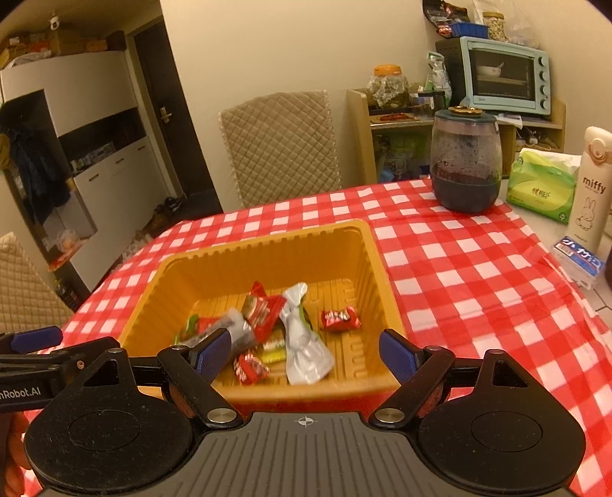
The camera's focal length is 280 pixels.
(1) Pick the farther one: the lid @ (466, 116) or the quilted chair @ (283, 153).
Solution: The quilted chair.
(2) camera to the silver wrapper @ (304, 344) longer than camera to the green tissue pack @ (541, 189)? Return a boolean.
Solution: False
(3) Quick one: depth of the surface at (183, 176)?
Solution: 294.2 centimetres.
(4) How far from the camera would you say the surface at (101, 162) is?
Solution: 185.0 centimetres.
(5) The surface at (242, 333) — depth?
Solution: 27.7 centimetres.
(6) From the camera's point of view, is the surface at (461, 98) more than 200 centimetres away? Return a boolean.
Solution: False
